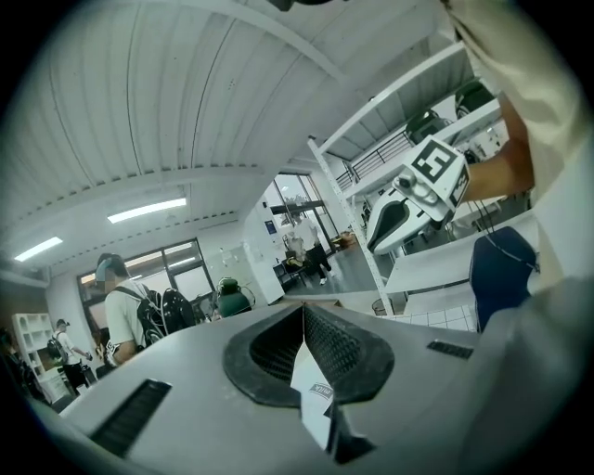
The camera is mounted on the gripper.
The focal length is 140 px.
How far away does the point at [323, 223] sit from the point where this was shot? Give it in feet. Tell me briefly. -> The depth is 22.2 feet.
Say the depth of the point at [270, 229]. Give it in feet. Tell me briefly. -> About 14.7 feet.
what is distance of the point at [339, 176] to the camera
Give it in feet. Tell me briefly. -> About 24.4 feet.
